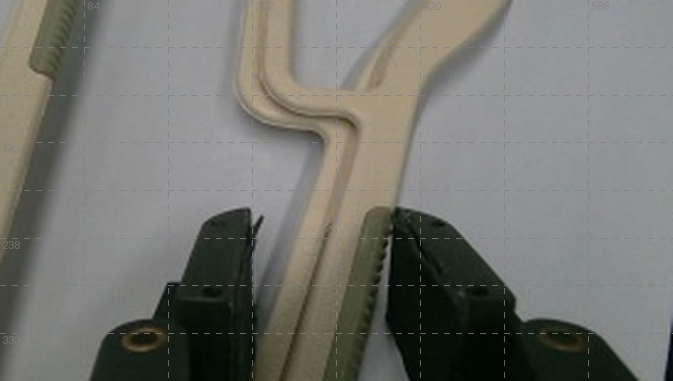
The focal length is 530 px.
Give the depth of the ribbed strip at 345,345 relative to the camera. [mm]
99 mm
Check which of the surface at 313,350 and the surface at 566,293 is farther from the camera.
The surface at 566,293
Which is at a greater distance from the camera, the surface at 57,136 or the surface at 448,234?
The surface at 57,136
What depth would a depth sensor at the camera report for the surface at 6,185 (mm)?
101 mm
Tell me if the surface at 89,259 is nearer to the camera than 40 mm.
Nope
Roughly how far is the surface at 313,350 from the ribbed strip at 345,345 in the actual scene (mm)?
6 mm
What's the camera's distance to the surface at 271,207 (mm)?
116 mm
